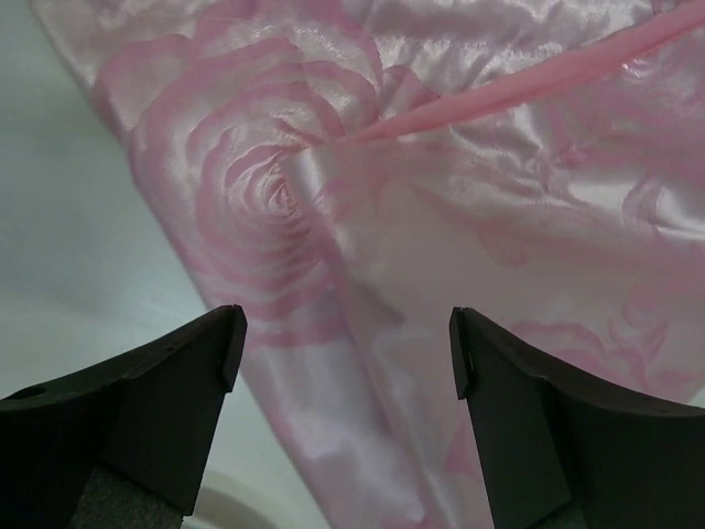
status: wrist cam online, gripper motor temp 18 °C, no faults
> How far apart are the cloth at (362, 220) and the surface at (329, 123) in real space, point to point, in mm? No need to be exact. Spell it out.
Forty-nine millimetres.
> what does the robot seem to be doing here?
Probably handling or folding fabric
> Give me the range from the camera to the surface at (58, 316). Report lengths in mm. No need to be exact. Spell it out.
Two hundred nine millimetres.
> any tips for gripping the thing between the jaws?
Pinch a raised fold or edge gently, since it looks thin and slippery and could slide or snag.
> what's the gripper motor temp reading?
18 °C
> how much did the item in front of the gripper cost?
Can't tell from a photo
